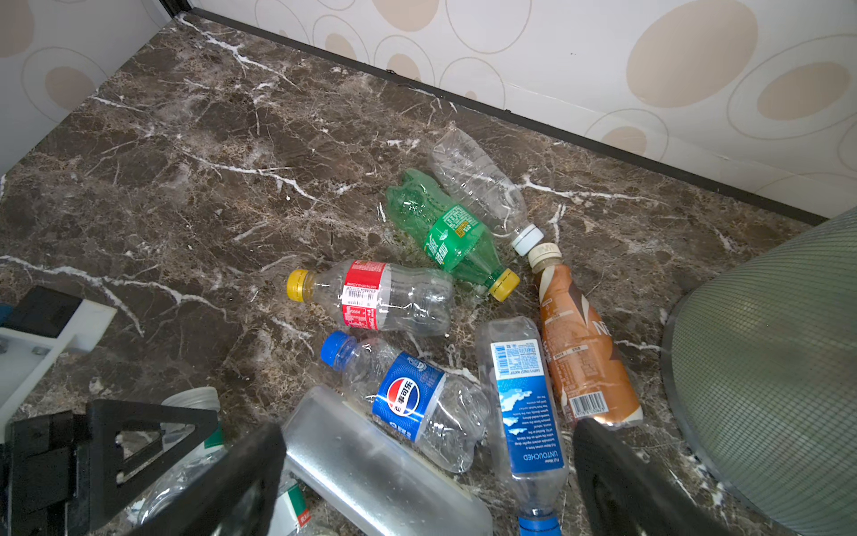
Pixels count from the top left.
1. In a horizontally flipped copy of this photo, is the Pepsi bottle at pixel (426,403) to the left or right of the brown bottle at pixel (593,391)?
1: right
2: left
1
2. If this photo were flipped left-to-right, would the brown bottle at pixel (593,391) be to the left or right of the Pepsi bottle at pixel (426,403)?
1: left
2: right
1
